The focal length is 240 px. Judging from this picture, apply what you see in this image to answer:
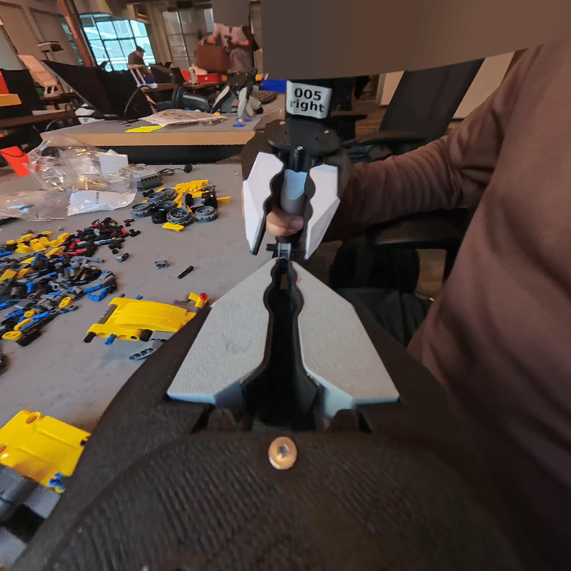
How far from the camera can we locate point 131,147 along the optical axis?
689 millimetres

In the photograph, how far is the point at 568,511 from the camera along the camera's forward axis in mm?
132

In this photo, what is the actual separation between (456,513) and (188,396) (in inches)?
2.40

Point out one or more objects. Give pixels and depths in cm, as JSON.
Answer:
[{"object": "yellow panel assembly", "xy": [142, 319], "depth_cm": 20.1}, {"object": "grey table", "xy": [77, 380], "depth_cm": 19.6}]

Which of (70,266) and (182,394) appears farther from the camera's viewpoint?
(70,266)

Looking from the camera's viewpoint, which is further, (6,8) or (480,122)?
(6,8)

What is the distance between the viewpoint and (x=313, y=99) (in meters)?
0.214

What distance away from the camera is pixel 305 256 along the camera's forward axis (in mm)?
165

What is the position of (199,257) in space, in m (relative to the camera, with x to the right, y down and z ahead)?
(-0.117, -0.038, 0.327)

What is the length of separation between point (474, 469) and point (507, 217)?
0.226 m

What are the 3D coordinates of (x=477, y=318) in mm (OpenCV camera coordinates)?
(156, 27, 194)

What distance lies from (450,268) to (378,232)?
6.11 inches

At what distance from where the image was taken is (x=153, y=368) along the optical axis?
0.235 feet

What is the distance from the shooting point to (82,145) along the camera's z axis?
0.480 metres

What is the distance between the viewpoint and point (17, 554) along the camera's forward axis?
10.1cm

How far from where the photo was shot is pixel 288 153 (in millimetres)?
215

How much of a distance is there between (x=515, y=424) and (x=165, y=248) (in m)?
0.401

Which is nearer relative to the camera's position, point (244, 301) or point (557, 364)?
point (244, 301)
